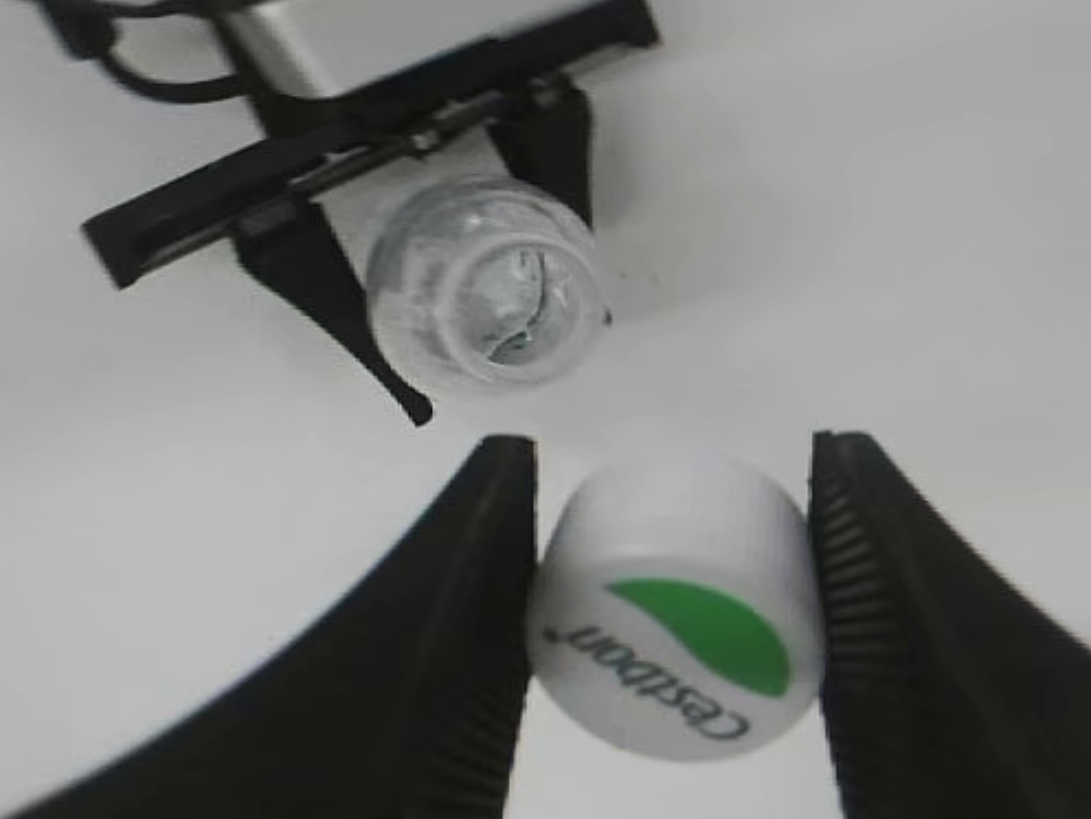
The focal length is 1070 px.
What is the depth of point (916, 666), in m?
0.077
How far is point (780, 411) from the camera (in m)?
0.397
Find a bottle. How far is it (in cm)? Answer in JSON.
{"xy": [470, 321], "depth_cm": 26.1}
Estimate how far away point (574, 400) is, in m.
0.380
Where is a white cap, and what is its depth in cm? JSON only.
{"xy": [675, 622], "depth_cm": 10.0}
